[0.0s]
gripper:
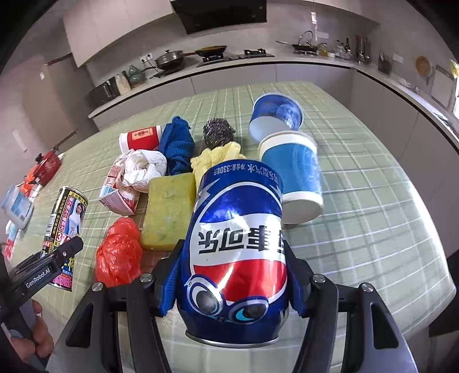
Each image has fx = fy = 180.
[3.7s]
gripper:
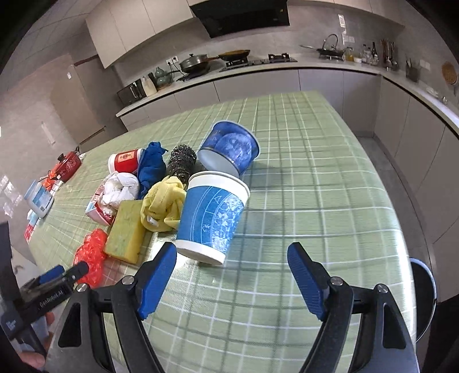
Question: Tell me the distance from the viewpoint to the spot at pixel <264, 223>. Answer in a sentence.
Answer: Relative to the camera, the spot at pixel <264, 223> sits at a depth of 197mm.

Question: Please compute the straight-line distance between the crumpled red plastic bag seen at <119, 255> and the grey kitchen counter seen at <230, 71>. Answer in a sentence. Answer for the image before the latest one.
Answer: Between the crumpled red plastic bag seen at <119, 255> and the grey kitchen counter seen at <230, 71>, the distance is 1617mm.

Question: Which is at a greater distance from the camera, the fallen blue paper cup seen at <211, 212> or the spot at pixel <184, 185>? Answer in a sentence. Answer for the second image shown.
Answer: Of the fallen blue paper cup seen at <211, 212> and the spot at pixel <184, 185>, the one with the larger depth is the spot at pixel <184, 185>.

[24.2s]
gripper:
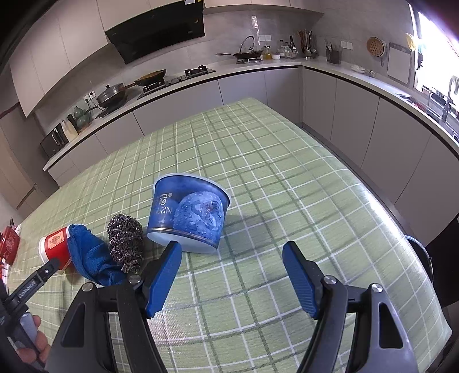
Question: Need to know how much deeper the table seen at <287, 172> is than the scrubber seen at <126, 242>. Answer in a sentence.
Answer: The difference in camera distance, the table seen at <287, 172> minus the scrubber seen at <126, 242>, is 68mm.

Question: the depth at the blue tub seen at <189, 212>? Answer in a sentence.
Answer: The blue tub seen at <189, 212> appears at a camera distance of 136mm.

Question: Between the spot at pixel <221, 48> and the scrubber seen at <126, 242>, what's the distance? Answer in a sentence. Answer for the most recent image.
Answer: The real-world distance between the spot at pixel <221, 48> and the scrubber seen at <126, 242> is approximately 2040mm.

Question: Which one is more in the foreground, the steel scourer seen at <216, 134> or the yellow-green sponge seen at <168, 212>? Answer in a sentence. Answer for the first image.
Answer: Of the steel scourer seen at <216, 134> and the yellow-green sponge seen at <168, 212>, the one in front from the camera's view is the yellow-green sponge.

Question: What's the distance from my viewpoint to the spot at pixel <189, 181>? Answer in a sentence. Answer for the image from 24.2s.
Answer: In camera coordinates, the spot at pixel <189, 181> has a depth of 144mm.

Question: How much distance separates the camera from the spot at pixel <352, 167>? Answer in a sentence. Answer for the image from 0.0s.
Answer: The estimated depth of the spot at pixel <352, 167> from the camera is 208mm.

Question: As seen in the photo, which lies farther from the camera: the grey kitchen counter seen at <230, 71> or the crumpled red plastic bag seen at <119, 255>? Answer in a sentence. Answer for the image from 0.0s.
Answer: Of the grey kitchen counter seen at <230, 71> and the crumpled red plastic bag seen at <119, 255>, the one sitting further away is the grey kitchen counter.

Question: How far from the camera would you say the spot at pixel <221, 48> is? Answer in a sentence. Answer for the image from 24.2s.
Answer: The z-distance from the camera to the spot at pixel <221, 48> is 1376mm.

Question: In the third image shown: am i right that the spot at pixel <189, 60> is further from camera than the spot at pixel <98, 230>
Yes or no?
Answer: Yes.

